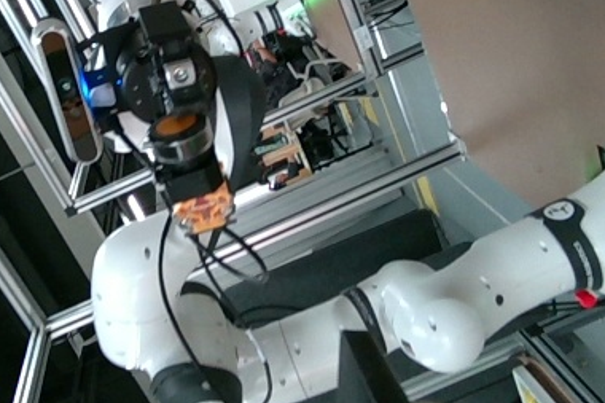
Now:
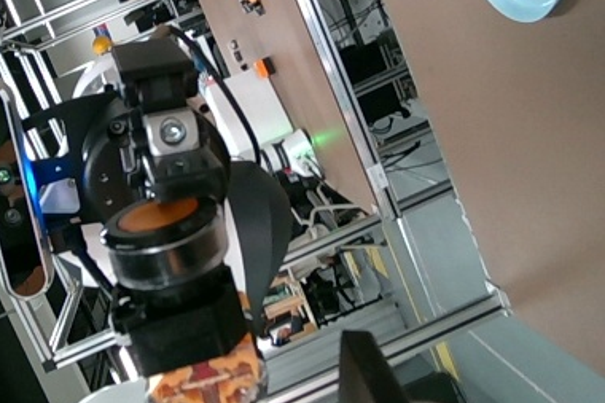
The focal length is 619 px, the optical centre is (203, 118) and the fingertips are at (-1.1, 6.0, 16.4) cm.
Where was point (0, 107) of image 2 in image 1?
[62, 41]
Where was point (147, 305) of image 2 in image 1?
[171, 169]
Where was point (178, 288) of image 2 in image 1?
[187, 161]
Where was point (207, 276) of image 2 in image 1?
[202, 155]
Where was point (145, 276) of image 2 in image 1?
[170, 156]
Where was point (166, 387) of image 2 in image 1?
[182, 209]
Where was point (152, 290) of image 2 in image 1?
[174, 163]
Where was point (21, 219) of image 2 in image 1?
[80, 112]
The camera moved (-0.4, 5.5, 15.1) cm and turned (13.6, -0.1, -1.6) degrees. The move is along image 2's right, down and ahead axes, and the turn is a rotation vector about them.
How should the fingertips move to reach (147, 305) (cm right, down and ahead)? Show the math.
In image 1: (171, 169)
Lens distortion: small, but the point shifts too little to triangulate reliably
Depth by eye ≈ 18.5 cm
Right of the camera = (x - centre x) · depth / focal length = (147 - 203) · 18.5 / 619 = -1.7 cm
Down from the camera = (y - centre y) · depth / focal length = (305 - 118) · 18.5 / 619 = 5.6 cm
Offset = (right, down, depth) - fingertips = (-1.7, 5.6, 18.5) - (-1.1, 6.0, 16.4) = (-0.6, -0.4, 2.1) cm
Between the fingers? no
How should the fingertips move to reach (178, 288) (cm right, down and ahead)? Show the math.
In image 1: (187, 161)
Lens distortion: small, but the point shifts too little to triangulate reliably
Depth by eye ≈ 18.2 cm
Right of the camera = (x - centre x) · depth / focal length = (178 - 203) · 18.2 / 619 = -0.7 cm
Down from the camera = (y - centre y) · depth / focal length = (288 - 118) · 18.2 / 619 = 5.0 cm
Offset = (right, down, depth) - fingertips = (-0.7, 5.0, 18.2) - (-1.1, 6.0, 16.4) = (0.4, -1.0, 1.8) cm
Between the fingers? no
